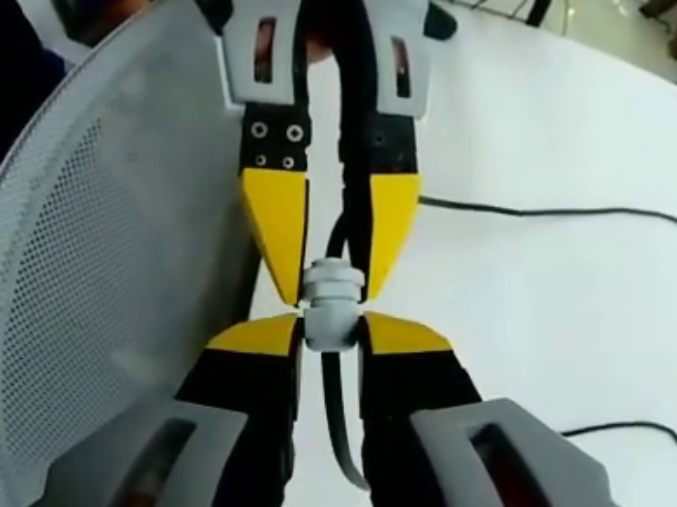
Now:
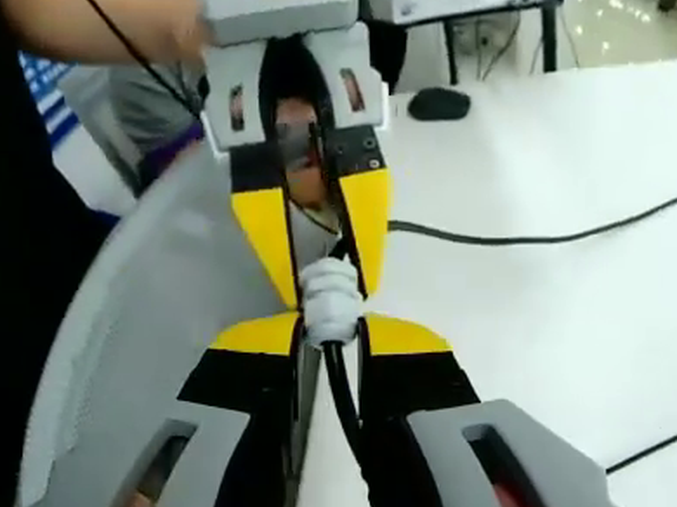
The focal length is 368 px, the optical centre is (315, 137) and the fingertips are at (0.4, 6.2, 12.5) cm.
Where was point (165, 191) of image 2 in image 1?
[121, 52]
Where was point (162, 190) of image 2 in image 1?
[117, 48]
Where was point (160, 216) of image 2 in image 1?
[112, 77]
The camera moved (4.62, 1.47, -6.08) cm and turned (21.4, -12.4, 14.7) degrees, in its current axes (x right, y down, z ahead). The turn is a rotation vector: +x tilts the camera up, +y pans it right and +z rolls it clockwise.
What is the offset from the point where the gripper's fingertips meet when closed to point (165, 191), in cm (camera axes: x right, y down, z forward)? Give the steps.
In image 1: (121, 52)
Lens distortion: too large to triangulate
Estimated depth ≈ 30.9 cm
Right of the camera ≈ -13.5 cm
Down from the camera ≈ 4.9 cm
Offset = (right, down, depth) − fingertips = (-13.5, 4.9, 30.9) − (0.4, 6.2, 12.5) = (-13.9, -1.3, 18.4) cm
Would the fingertips close on that exact spot? no
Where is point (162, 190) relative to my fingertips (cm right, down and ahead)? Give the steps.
In image 1: (117, 48)
Lens distortion: too large to triangulate
Estimated depth ≈ 30.8 cm
Right of the camera ≈ -13.8 cm
Down from the camera ≈ 4.7 cm
Offset = (right, down, depth) − fingertips = (-13.8, 4.7, 30.8) − (0.4, 6.2, 12.5) = (-14.2, -1.5, 18.3) cm
Would the fingertips close on that exact spot? no
